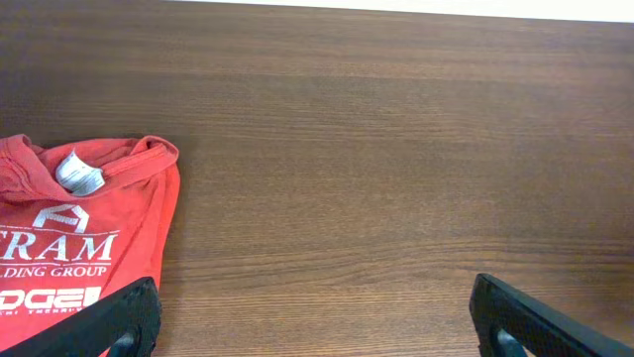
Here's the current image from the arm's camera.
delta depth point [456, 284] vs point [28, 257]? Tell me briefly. By about 7.1 centimetres.
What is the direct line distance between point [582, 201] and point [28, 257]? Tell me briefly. Close to 57.3 centimetres.
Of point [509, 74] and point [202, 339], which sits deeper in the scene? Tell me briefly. point [509, 74]
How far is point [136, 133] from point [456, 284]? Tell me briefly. Straight line: 39.0 centimetres.
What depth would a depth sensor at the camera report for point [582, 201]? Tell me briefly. That's 38.7 centimetres.
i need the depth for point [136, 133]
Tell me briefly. Looks like 37.1 centimetres.
